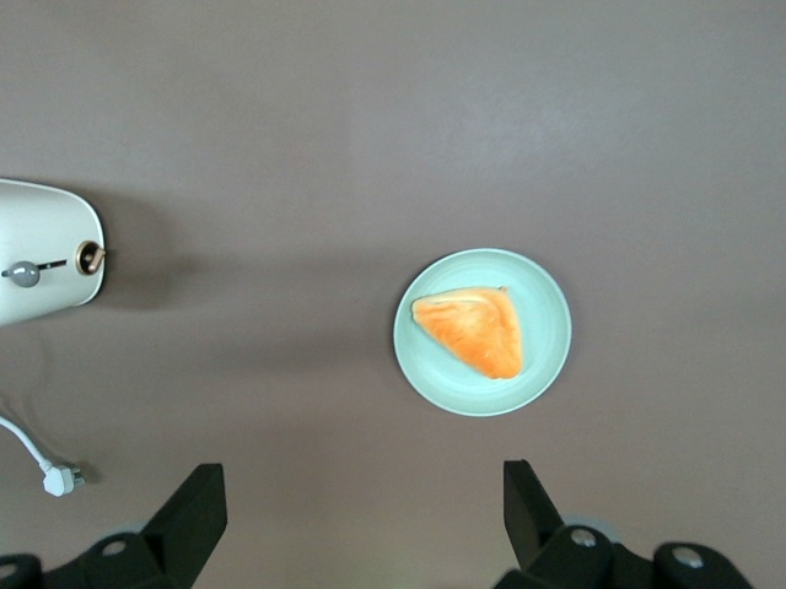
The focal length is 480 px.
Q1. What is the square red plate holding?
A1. It's a round, pale turquoise plate, holding a piece of bread.

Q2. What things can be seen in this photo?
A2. Plate, bread, white appliance, plug with cord, black gripper

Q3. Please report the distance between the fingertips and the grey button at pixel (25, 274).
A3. 42.5 cm

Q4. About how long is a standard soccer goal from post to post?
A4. A standard full-size soccer goal is about 7.32 metres wide between the posts.

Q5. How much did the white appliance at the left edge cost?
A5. I can't tell what the appliance cost from a photo.

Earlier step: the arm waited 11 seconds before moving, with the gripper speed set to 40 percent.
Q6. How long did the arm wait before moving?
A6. 11 seconds

